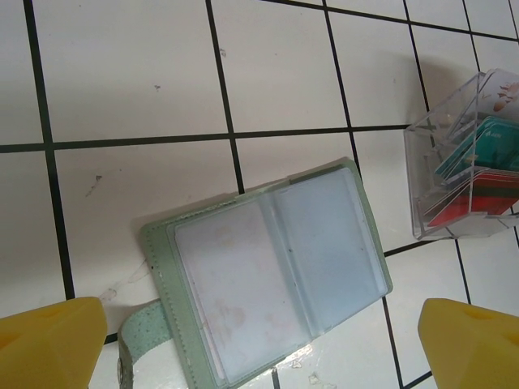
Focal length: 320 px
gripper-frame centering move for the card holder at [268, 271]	right: 4 millimetres, down: 56 millimetres
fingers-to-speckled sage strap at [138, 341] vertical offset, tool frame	down: 67 millimetres
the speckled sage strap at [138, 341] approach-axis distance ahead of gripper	44 millimetres
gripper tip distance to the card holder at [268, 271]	104 millimetres
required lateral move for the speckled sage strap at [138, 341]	left
